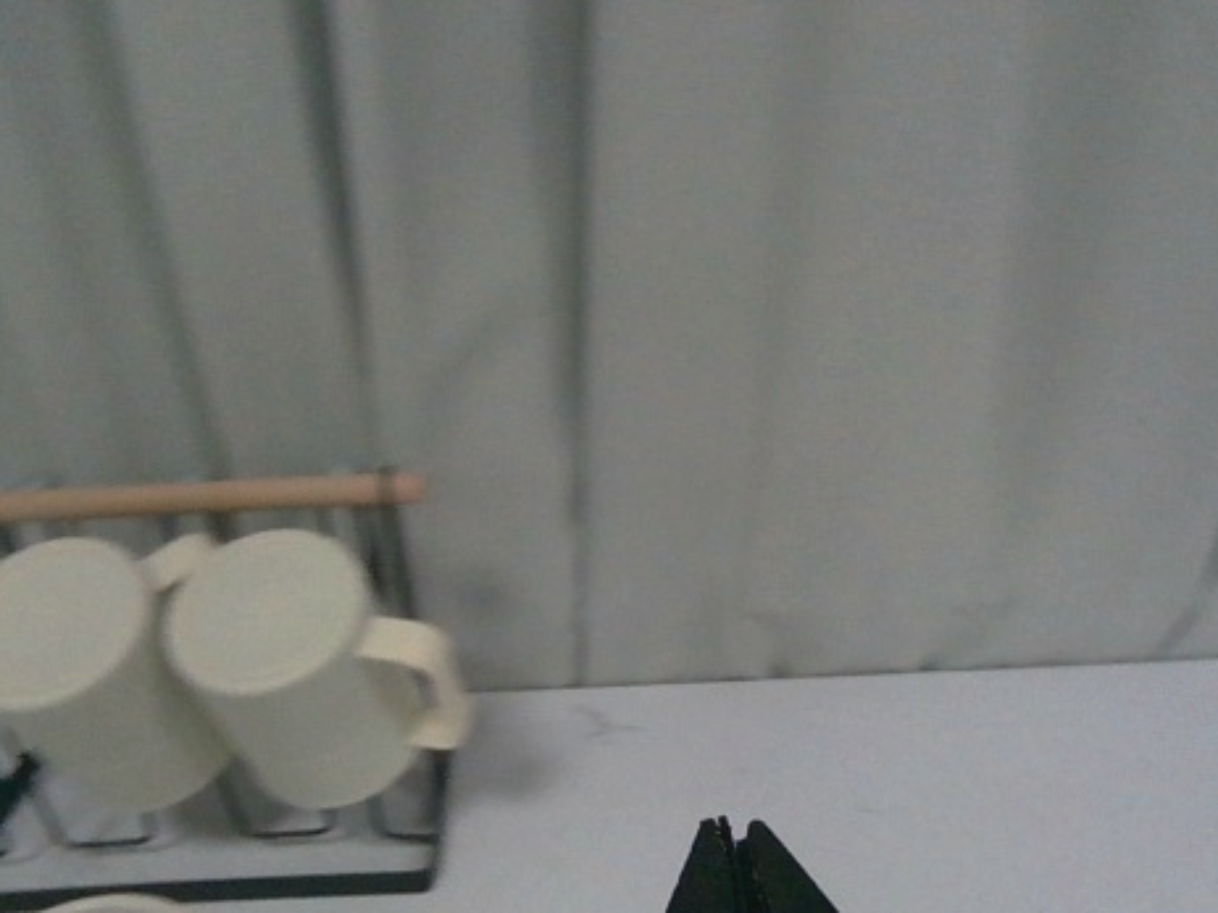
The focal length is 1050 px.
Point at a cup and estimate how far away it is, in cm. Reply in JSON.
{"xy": [327, 693], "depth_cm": 38.4}
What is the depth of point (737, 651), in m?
0.586
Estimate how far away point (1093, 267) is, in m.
0.456
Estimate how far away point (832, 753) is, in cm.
54.9
